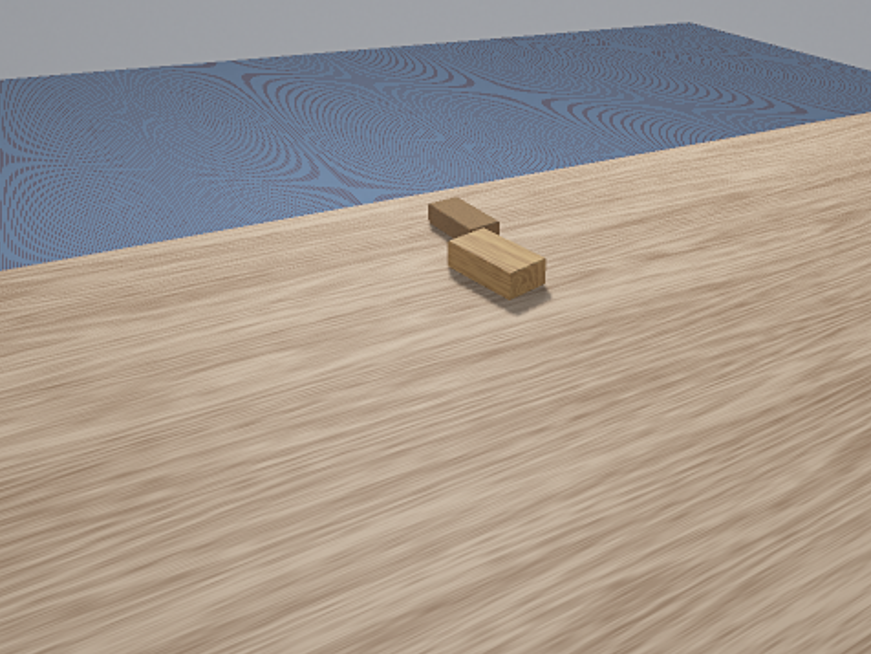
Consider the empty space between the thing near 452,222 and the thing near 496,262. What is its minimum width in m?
Roughly 0.009m
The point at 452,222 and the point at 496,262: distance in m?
Roughly 0.091m
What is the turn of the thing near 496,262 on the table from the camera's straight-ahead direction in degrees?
Roughly 39°
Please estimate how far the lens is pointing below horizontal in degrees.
Roughly 33°
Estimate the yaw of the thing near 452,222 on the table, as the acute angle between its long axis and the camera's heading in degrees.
Roughly 33°
